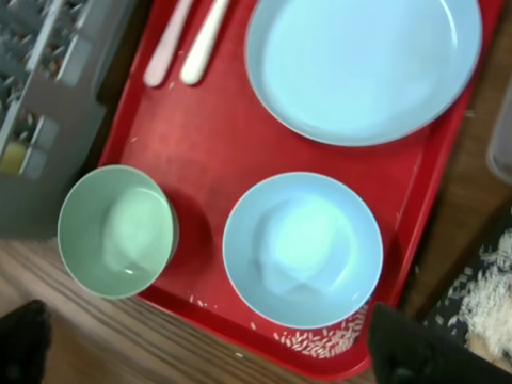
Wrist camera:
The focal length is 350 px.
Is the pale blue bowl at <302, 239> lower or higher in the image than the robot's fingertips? The pale blue bowl at <302, 239> is higher in the image.
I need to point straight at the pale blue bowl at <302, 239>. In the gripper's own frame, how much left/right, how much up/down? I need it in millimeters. To line the gripper up with the pale blue bowl at <302, 239> in its own frame, it should move 82 millimeters to the right and 95 millimeters down.
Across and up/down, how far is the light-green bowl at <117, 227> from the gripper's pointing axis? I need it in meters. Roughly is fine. Shift 0.09 meters to the left and 0.11 meters down.
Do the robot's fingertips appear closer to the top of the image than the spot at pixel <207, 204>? No.
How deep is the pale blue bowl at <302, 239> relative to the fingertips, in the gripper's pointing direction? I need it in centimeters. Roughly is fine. Around 19 centimeters forward.
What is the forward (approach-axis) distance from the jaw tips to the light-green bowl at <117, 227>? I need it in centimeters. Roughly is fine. 24 centimeters more.
